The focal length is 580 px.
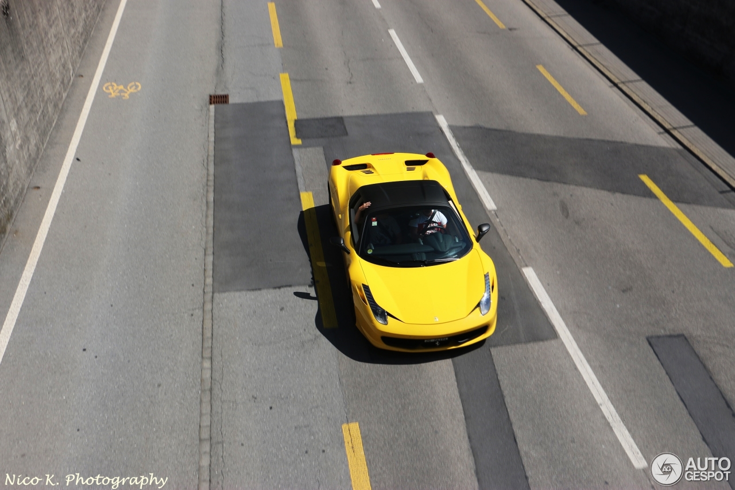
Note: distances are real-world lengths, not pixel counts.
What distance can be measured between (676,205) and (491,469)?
6.71 metres

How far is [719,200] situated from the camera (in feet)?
35.9

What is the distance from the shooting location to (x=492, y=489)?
656 centimetres

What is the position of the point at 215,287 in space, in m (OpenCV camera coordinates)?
(-2.33, 0.65, 8.88)

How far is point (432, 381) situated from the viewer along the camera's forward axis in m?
7.59

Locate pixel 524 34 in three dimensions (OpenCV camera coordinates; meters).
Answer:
(4.50, -6.04, 16.66)

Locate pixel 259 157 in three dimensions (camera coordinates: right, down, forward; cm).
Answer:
(-217, -176, 1165)

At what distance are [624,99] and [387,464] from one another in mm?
11101

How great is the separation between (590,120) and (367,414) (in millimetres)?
9106

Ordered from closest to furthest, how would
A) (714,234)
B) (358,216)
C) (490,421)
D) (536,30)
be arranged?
(490,421) < (358,216) < (714,234) < (536,30)

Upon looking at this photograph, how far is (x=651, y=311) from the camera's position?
8.61 m

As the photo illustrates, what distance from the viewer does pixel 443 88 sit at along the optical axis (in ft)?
46.3

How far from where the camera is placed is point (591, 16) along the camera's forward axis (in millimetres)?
17578

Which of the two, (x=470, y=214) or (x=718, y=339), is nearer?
(x=718, y=339)

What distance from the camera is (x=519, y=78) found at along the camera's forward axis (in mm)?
14516

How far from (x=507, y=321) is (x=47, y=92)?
34.4 ft

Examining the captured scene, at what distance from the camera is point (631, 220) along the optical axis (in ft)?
33.8

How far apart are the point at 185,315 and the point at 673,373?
268 inches

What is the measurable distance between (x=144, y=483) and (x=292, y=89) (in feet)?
31.9

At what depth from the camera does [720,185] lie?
1133cm

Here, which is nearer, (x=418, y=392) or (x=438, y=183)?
(x=418, y=392)

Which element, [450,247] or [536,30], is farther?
[536,30]

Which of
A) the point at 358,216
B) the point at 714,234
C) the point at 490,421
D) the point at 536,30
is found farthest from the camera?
the point at 536,30
